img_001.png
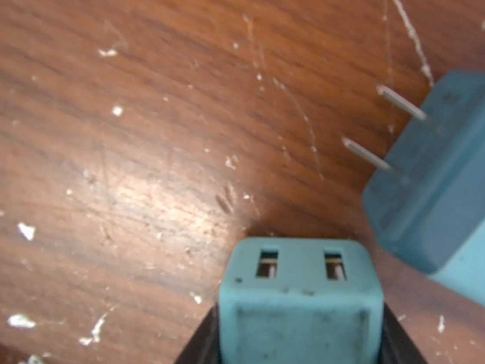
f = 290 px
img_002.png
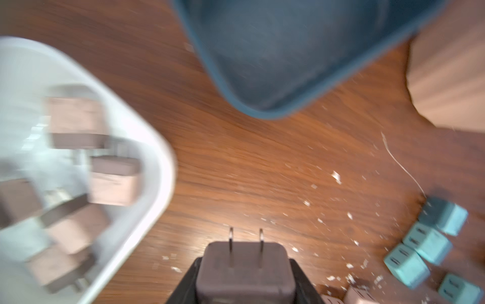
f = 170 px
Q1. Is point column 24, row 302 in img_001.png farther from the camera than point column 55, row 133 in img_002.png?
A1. no

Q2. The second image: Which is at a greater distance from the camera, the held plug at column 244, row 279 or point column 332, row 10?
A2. point column 332, row 10

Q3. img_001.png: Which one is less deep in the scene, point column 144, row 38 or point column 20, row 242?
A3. point column 144, row 38

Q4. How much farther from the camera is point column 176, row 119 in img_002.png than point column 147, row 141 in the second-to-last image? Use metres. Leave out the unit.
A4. 0.108

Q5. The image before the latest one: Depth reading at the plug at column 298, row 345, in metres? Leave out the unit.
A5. 0.069

